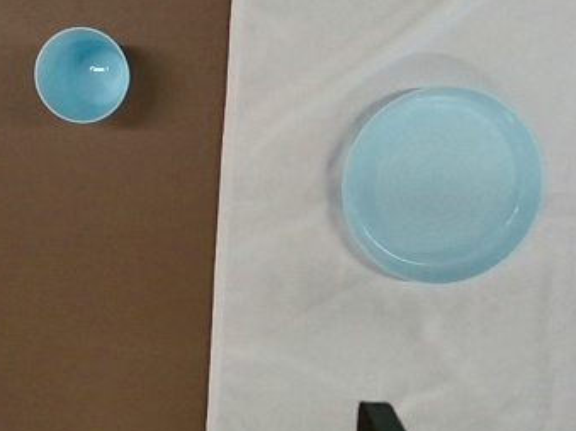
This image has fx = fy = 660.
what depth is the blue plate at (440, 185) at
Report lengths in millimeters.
614
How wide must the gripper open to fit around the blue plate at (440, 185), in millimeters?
189
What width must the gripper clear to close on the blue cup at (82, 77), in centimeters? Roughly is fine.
8
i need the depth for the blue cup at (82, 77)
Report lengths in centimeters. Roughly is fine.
61
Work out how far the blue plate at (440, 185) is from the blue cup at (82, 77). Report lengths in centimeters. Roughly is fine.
35
